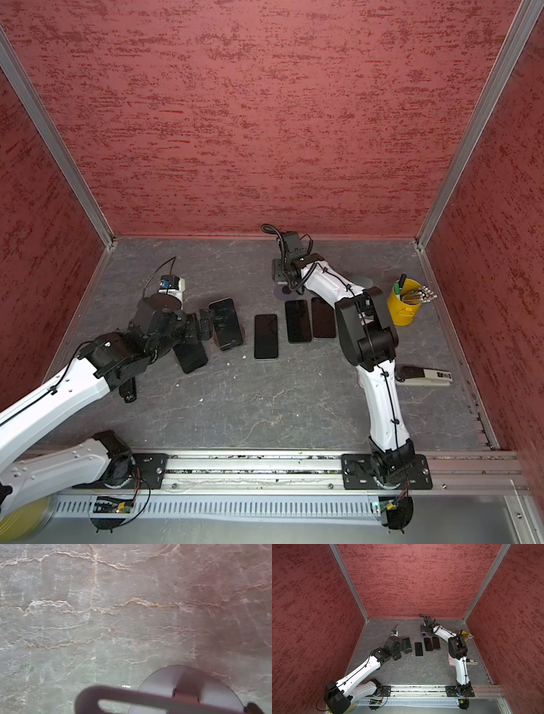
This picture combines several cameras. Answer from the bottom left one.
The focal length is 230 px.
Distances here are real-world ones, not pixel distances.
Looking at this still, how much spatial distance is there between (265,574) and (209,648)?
6.4 cm

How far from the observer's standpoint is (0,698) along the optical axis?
0.670 ft

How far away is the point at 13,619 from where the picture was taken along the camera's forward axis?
0.676 feet

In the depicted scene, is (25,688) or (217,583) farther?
(25,688)

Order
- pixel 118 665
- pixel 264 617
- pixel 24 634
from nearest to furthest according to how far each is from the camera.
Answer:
pixel 264 617, pixel 118 665, pixel 24 634

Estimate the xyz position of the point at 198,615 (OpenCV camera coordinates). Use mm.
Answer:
(47, -9, 164)

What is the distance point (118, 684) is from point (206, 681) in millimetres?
63

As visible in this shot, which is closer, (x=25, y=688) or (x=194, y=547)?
(x=194, y=547)

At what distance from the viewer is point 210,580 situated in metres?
0.163

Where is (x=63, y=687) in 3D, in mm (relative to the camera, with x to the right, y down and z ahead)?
(-52, 39, 190)

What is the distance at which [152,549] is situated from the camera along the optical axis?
0.176 m

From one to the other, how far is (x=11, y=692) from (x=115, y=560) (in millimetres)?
125

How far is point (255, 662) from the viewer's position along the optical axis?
15.2cm

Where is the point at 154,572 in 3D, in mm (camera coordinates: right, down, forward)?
(15, -42, 175)

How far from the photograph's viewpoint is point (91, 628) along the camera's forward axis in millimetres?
187

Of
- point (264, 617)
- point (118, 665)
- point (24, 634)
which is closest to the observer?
point (264, 617)

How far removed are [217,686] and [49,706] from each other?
0.409ft

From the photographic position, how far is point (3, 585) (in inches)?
8.33

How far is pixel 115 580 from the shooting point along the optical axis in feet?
0.603

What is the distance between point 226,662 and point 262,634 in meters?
0.031

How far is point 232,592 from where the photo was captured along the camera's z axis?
0.158 m

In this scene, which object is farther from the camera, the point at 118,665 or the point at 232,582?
the point at 118,665

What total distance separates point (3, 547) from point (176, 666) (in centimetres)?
18.1
